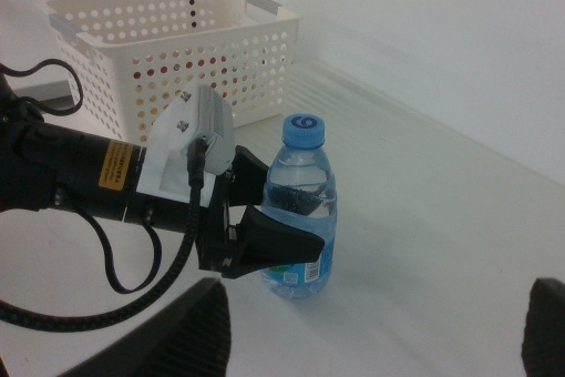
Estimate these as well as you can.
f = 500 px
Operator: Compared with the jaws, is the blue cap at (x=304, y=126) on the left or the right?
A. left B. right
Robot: A
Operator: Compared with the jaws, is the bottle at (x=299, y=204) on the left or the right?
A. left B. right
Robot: A
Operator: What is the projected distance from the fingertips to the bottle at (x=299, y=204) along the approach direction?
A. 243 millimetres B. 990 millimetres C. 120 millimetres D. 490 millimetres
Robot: A
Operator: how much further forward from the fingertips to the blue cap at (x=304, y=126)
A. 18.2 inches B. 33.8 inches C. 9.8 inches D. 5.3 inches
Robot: C
